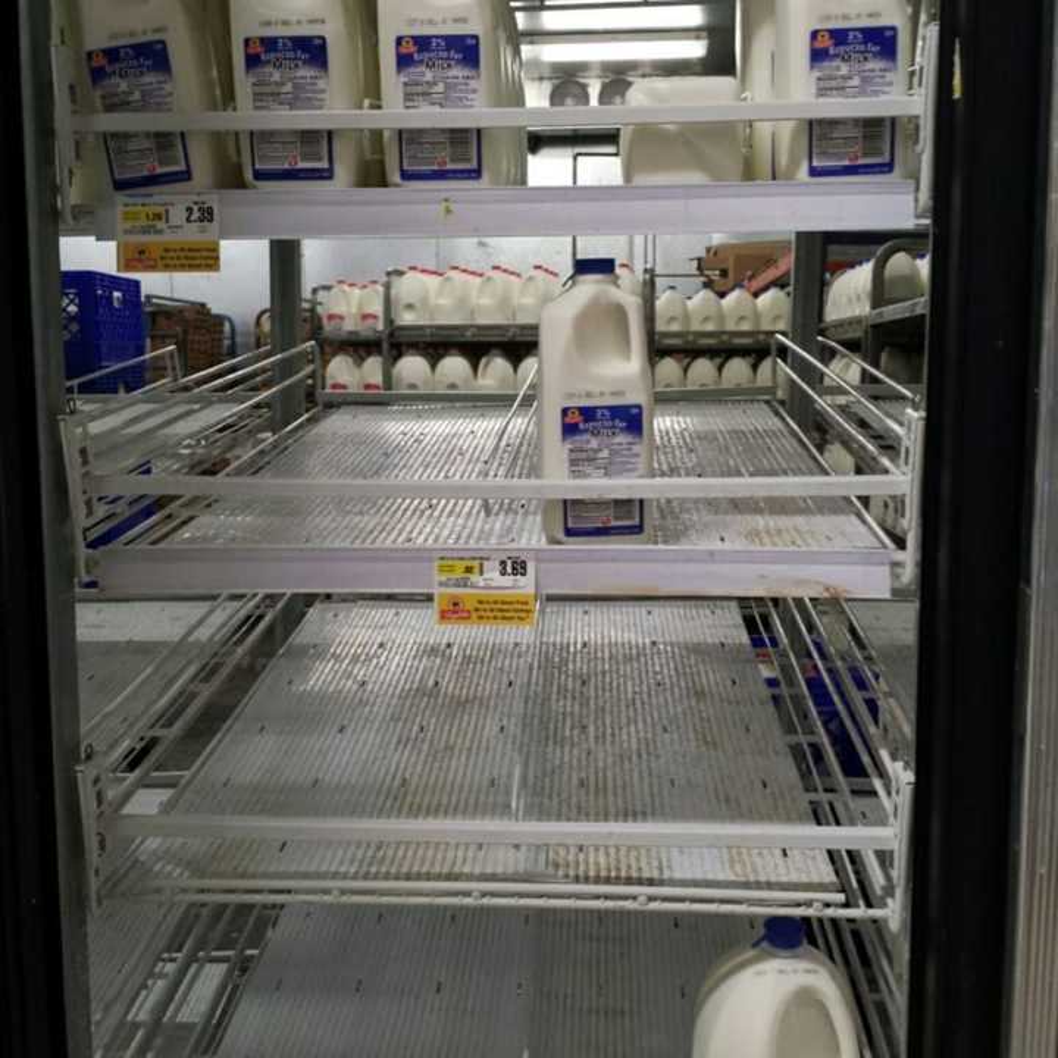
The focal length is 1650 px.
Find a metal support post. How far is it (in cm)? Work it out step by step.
Pixel: (805, 321)
Edges: (803, 431), (810, 234)
Size in the image = √((810 − 803)² + (431 − 234)²) = 197 px
True size ≈ 27.1 cm
Depth = focal length × true size ÷ size in the image = 1650 × 27.1 ÷ 197 = 227.0 cm
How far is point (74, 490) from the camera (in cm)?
157.3
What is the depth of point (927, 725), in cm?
155.1
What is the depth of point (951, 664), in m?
1.528
